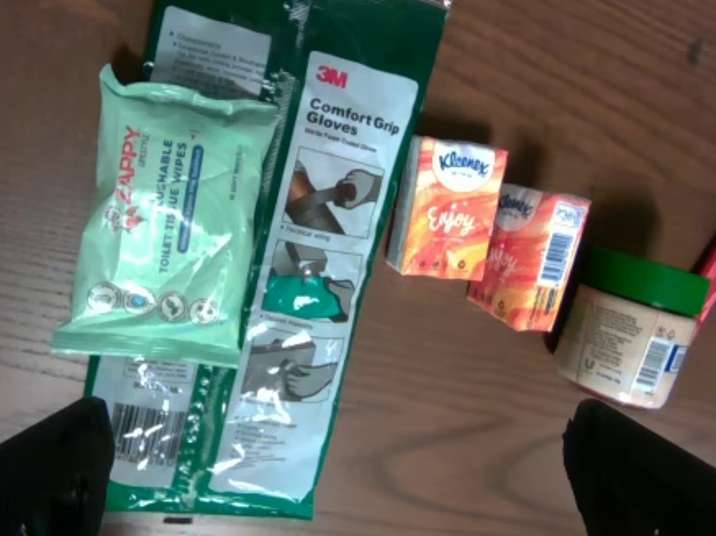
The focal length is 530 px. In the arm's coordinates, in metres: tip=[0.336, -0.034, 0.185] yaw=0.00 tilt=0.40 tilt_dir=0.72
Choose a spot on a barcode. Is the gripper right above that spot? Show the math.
Barcode: pixel (146, 428)
Going straight down, the gripper lands at: (227, 248)
Gap right in the image ~ -0.042 m
Gap up in the image ~ -0.097 m
Image right, in the arm's axes = (cos(yaw), sin(yaw)) = (cos(0.00), sin(0.00)) = (1.000, 0.000)
Image up, in the arm's axes = (-sin(yaw), cos(yaw)) = (0.000, 1.000)
Move = gap right * image right + gap up * image up = -0.042 * (1.000, 0.000) + (-0.097) * (0.000, 1.000) = (-0.042, -0.097) m
Goal = tip + move = (0.336, -0.034) + (-0.042, -0.097) = (0.294, -0.131) m
Length of the move = sqrt((-0.042)**2 + (-0.097)**2) = 0.106 m
Lined up (within 0.02 m)? 0.106 >= 0.02, so no
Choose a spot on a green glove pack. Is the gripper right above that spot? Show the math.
Green glove pack: pixel (289, 28)
Going straight down, the gripper lands at: (227, 248)
Gap right in the image ~ 0.034 m
Gap up in the image ~ 0.102 m
Image right, in the arm's axes = (cos(yaw), sin(yaw)) = (cos(0.00), sin(0.00)) = (1.000, 0.000)
Image up, in the arm's axes = (-sin(yaw), cos(yaw)) = (0.000, 1.000)
Move = gap right * image right + gap up * image up = 0.034 * (1.000, 0.000) + 0.102 * (0.000, 1.000) = (0.034, 0.102) m
Goal = tip + move = (0.336, -0.034) + (0.034, 0.102) = (0.370, 0.068) m
Length of the move = sqrt(0.034**2 + 0.102**2) = 0.108 m
Lined up (within 0.02 m)? 0.108 >= 0.02, so no
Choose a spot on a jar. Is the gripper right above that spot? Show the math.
Jar: pixel (638, 304)
Going straight down, the gripper lands at: (227, 248)
Gap right in the image ~ 0.224 m
Gap up in the image ~ -0.039 m
Image right, in the arm's axes = (cos(yaw), sin(yaw)) = (cos(0.00), sin(0.00)) = (1.000, 0.000)
Image up, in the arm's axes = (-sin(yaw), cos(yaw)) = (0.000, 1.000)
Move = gap right * image right + gap up * image up = 0.224 * (1.000, 0.000) + (-0.039) * (0.000, 1.000) = (0.224, -0.039) m
Goal = tip + move = (0.336, -0.034) + (0.224, -0.039) = (0.560, -0.073) m
Length of the move = sqrt(0.224**2 + (-0.039)**2) = 0.227 m
Lined up (within 0.02 m)? 0.227 >= 0.02, so no
